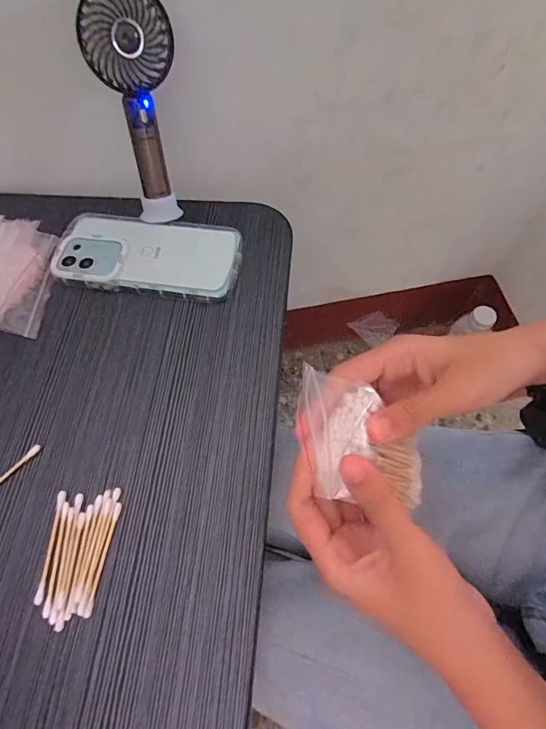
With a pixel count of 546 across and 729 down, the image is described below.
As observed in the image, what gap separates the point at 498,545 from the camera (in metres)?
0.33

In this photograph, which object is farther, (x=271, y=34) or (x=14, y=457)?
(x=271, y=34)

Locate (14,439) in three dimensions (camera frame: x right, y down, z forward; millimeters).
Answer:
(-198, 57, 315)

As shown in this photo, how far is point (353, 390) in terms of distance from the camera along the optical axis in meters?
0.25

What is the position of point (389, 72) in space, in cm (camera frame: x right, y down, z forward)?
(11.5, -29.0, 42.1)

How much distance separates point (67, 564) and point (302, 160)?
0.46 m

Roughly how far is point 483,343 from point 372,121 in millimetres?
312

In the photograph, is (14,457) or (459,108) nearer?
(14,457)

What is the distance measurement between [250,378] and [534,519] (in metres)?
0.25

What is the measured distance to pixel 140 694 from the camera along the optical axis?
9.75 inches

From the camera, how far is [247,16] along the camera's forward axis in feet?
1.13

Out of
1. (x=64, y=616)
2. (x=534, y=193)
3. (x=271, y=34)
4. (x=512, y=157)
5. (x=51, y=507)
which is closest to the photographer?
(x=64, y=616)

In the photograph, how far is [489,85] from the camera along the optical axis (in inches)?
17.66

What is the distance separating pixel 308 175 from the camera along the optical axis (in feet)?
1.65

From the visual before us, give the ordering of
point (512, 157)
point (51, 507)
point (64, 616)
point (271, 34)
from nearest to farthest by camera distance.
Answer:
point (64, 616), point (51, 507), point (271, 34), point (512, 157)

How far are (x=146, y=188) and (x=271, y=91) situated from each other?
160mm

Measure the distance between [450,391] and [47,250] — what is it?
0.36 m

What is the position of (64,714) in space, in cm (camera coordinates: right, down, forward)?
(-12.2, 20.4, 24.4)

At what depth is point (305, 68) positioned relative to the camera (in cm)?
38.8

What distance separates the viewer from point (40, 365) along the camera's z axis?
1.121ft

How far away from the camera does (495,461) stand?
36.6cm

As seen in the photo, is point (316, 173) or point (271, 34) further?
point (316, 173)

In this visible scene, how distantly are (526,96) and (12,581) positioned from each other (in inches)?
25.96
